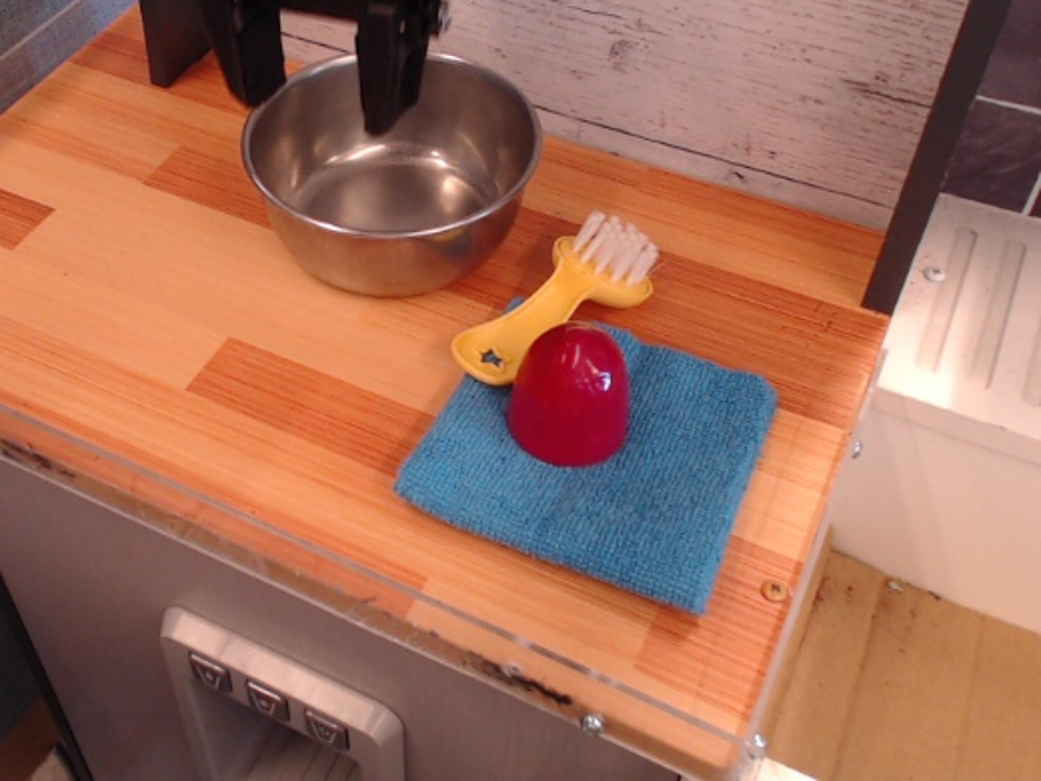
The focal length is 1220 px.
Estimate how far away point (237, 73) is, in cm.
44.6
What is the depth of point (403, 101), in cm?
44.2
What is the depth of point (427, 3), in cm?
40.2
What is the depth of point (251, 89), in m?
0.450
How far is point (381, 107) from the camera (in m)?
0.425
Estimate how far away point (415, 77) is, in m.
0.439
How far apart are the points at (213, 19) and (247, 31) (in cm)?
1.3
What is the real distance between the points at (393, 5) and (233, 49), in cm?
7.0
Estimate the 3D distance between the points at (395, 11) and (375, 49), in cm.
1.7
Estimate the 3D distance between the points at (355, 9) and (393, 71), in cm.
2.5
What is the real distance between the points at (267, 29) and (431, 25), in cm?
7.5
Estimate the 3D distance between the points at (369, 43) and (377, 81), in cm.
1.5
